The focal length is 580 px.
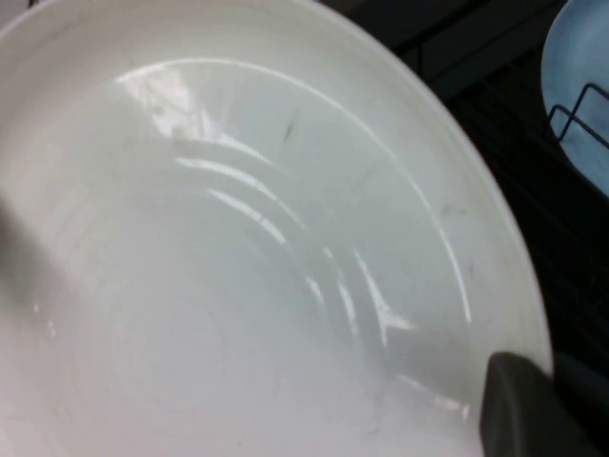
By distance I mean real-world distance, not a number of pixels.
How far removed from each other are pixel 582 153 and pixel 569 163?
26 mm

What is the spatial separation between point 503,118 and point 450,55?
0.113 m

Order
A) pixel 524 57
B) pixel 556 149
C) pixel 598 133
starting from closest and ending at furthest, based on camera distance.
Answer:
pixel 598 133 → pixel 556 149 → pixel 524 57

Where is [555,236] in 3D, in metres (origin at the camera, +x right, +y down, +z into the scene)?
(0.206, -0.004, 0.473)

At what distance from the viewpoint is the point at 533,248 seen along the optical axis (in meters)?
0.473

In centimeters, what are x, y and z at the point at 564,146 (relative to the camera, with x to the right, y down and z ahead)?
(21.9, -7.9, 48.5)

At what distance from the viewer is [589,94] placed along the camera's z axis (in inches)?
17.28

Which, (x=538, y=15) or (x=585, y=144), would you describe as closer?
(x=585, y=144)

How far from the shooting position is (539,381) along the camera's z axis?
0.099 m

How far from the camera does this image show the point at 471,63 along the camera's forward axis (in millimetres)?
592

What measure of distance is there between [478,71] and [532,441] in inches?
21.98

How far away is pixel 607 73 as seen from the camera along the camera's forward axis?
41.9 centimetres

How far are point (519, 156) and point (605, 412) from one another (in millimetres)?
455

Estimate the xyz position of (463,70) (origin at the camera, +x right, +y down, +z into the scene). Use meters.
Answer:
(0.164, -0.173, 0.591)

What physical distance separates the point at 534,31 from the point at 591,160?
0.652 feet

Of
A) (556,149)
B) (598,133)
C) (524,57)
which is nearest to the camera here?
(598,133)

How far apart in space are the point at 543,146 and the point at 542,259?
0.106 m

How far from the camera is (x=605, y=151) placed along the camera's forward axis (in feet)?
1.489

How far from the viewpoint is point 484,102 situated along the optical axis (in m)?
0.543

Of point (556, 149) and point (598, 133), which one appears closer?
point (598, 133)

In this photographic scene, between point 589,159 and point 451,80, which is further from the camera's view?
point 451,80

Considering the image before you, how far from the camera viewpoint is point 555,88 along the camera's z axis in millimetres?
464

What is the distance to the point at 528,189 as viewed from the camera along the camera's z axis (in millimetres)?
501
